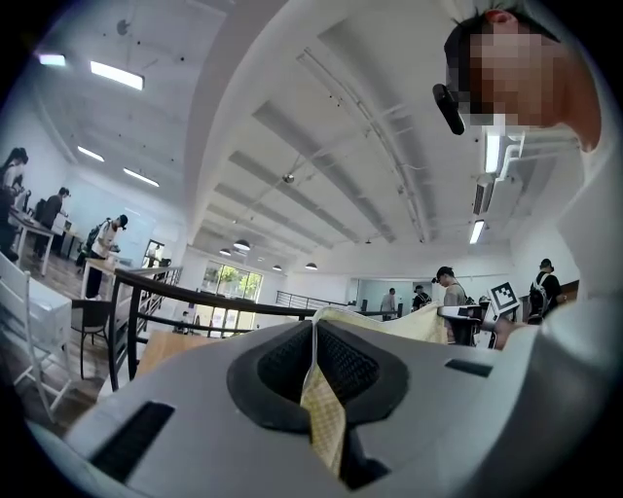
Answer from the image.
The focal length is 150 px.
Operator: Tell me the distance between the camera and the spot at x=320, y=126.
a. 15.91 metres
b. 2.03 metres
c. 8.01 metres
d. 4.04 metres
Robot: b
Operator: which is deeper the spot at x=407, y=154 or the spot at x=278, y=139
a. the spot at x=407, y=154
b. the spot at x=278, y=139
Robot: b
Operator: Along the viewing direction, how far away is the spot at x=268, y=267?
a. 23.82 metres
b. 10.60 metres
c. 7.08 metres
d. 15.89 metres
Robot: c
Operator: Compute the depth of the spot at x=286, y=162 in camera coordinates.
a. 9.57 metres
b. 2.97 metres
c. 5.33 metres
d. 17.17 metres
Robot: b
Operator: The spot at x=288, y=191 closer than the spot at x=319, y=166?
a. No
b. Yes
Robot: a
